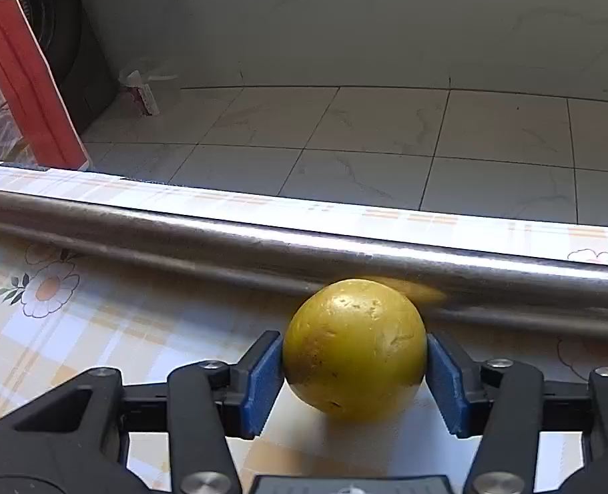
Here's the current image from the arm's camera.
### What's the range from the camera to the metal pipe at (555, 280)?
0.16 m

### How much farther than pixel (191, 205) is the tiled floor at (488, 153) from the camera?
0.72 m

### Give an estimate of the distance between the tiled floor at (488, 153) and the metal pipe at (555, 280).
0.90 m

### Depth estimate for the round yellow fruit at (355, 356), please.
0.12 m

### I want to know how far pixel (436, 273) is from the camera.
0.17 m

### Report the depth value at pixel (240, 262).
0.21 m

